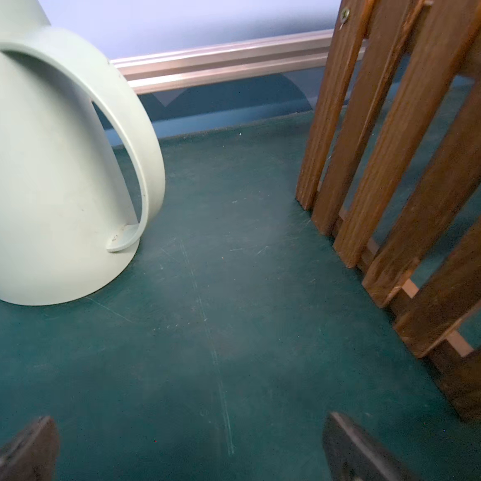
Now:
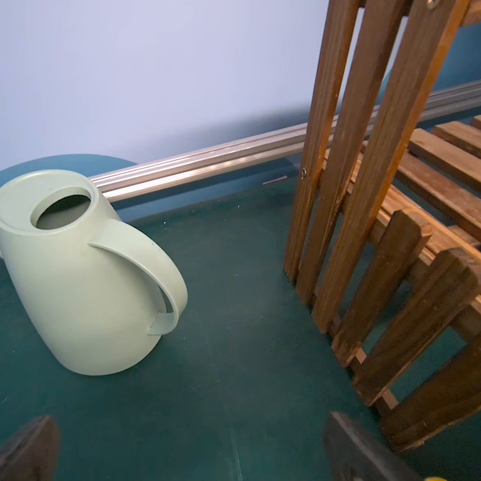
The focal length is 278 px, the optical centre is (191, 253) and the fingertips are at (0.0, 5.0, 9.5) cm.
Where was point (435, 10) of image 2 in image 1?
out of view
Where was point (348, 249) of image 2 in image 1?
[419, 99]
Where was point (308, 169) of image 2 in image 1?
[352, 6]
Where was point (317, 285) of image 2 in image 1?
[347, 198]
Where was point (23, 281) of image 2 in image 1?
out of view
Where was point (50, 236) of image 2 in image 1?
out of view
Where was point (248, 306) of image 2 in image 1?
[248, 235]
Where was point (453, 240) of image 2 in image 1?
out of view
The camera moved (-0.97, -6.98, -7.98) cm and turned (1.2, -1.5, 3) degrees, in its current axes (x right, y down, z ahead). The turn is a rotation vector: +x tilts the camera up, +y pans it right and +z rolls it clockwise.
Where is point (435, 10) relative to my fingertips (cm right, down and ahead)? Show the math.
Match in image 1: out of view, so can't triangulate
Depth by eye ≈ 11.4 cm
Right of the camera ≈ 10.0 cm
Down from the camera ≈ -9.4 cm
From the fingertips = (right, down, depth) − fingertips = (10.0, -9.4, 11.4) − (0.0, 5.0, 9.5) = (10.0, -14.4, 1.9) cm
Between the fingers? no
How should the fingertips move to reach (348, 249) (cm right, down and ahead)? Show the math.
Match in image 1: (419, 99)
Lens distortion: small
Without the rotation = (419, 99) rotated by (-1.2, 1.5, -3) degrees = (420, 91)
Disparity in y = 91 − 249 = -158 px
Pixels from centre = 91 − 253 = -162 px
Depth = (focal length × move down − pixels from centre × move ahead) / disparity = (278 × (-6.98) − (-162) × (-7.98)) / (-158) = (-1940.44 − 1292.76) / (-158) = -3233.2 / (-158) = 20.5 cm
Right of the camera = (x − centre x) × depth / focal length = (348 − 191) × 20.5 / 278 = 11.6 cm
Down from the camera = (y − centre y) × depth / focal length = (249 − 253) × 20.5 / 278 = -0.3 cm
From the fingertips = (right, down, depth) − fingertips = (11.6, -0.3, 20.5) − (0.0, 5.0, 9.5) = (11.6, -5.3, 11.0) cm
Between the fingers? no
